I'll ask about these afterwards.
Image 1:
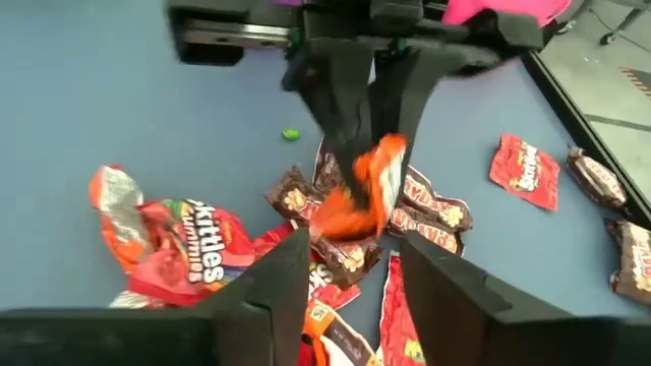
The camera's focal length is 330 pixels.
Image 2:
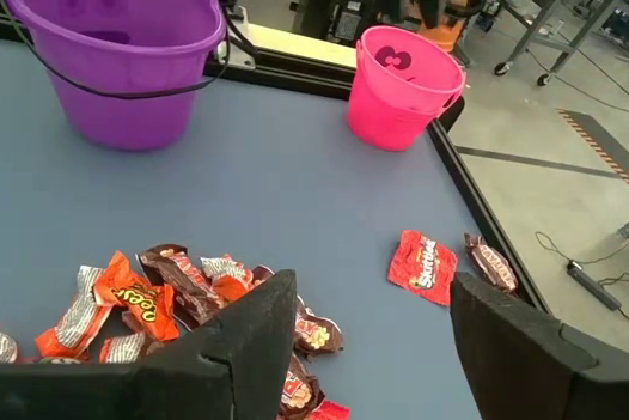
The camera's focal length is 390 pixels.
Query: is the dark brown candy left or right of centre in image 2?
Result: right
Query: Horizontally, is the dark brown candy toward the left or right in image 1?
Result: right
